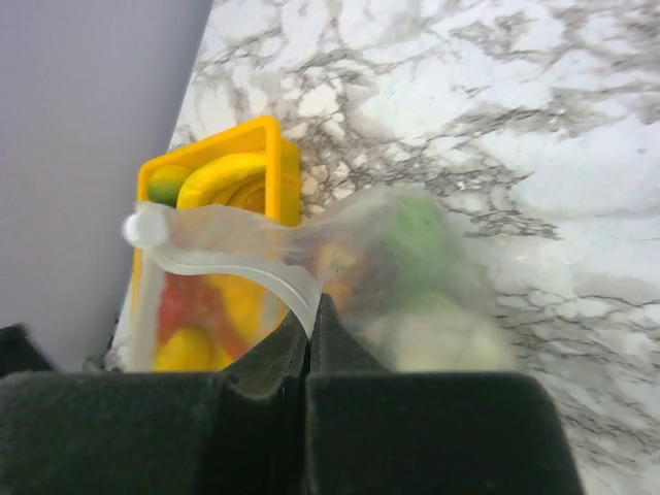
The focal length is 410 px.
Operator: What's the distance from my viewpoint to the point at (x=27, y=96)?
(a) 106.6 cm
(b) 220.6 cm
(c) 51.5 cm
Robot: (c) 51.5 cm
Operator: Tell me the distance from the camera to the point at (x=134, y=45).
(a) 127.8 cm
(b) 27.5 cm
(c) 59.2 cm
(d) 12.7 cm
Robot: (c) 59.2 cm
Operator: What is the distance between the camera and the point at (x=194, y=166)?
(a) 89.3 cm
(b) 50.8 cm
(c) 157.1 cm
Robot: (b) 50.8 cm
Operator: Estimate the camera's range to the point at (x=576, y=279).
(a) 30.2 cm
(b) 17.2 cm
(c) 53.2 cm
Robot: (a) 30.2 cm
